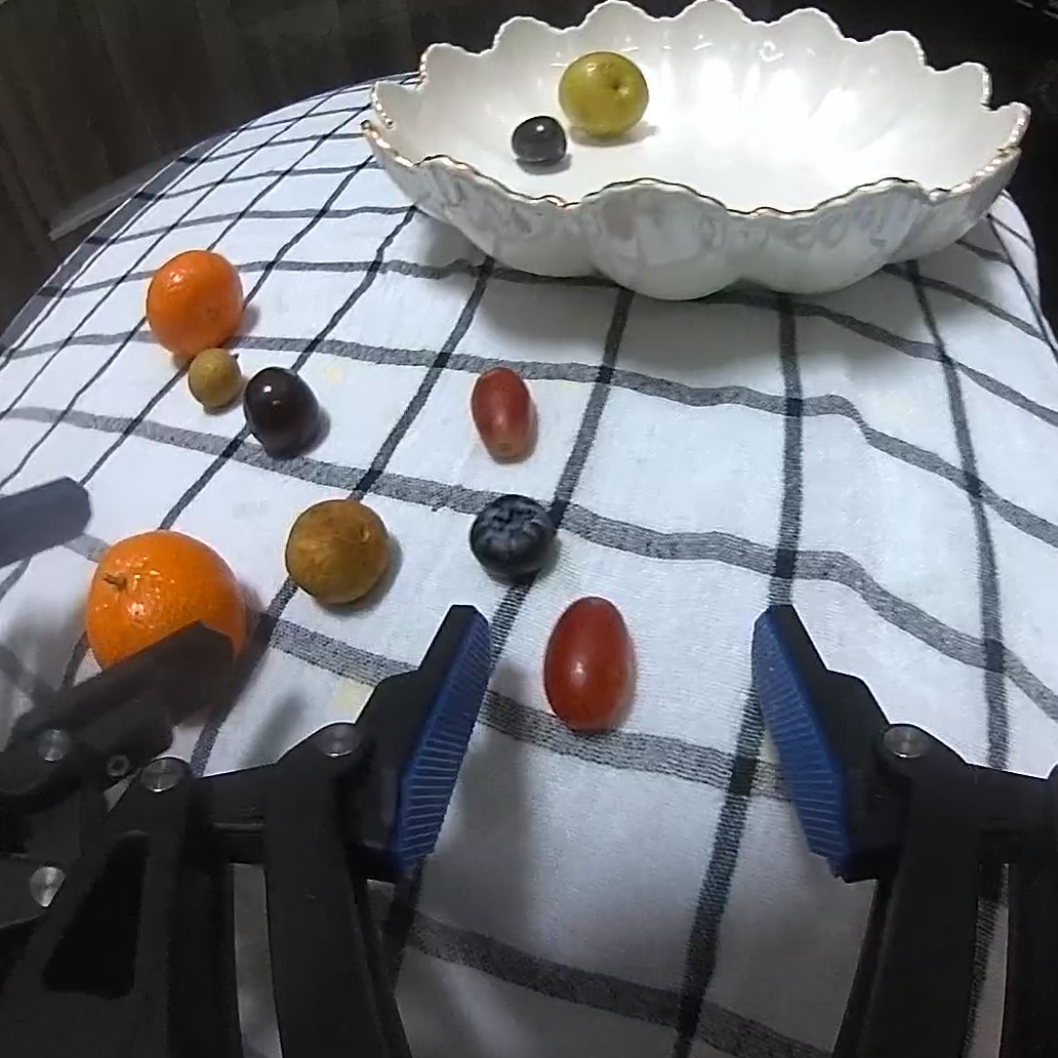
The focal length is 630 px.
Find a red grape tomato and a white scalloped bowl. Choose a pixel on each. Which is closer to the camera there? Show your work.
Red grape tomato: at (588, 663), depth ≈ 12.5 cm
White scalloped bowl: at (715, 236), depth ≈ 16.0 cm
Comparison: 12.5 < 16.0
Closer to the camera: red grape tomato
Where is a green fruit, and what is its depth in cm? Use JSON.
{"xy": [604, 94], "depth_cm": 28.6}
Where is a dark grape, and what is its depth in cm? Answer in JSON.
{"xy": [537, 140], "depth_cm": 27.8}
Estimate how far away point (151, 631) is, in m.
0.11
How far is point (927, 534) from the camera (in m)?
0.15
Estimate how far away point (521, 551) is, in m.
0.15
